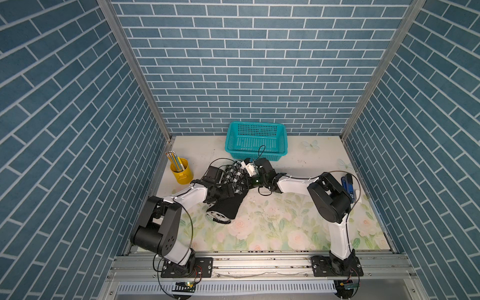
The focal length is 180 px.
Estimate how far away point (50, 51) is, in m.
0.524
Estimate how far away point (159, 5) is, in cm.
72.3
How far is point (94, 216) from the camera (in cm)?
67.1
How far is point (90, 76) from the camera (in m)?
0.655
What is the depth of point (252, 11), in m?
0.735
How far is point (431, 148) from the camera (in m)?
0.670
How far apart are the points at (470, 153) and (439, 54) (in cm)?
35.6
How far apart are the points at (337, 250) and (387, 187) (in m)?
0.472
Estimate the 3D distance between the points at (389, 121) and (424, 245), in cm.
52.8
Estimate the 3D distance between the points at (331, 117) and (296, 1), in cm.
66.4
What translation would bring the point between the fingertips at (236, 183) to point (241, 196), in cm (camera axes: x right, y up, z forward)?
2.5, -6.4, -1.4
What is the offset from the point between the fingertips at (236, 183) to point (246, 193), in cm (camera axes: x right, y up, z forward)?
4.8, -5.2, -0.2
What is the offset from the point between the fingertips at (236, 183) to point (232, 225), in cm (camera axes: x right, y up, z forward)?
-1.4, -18.5, -7.2
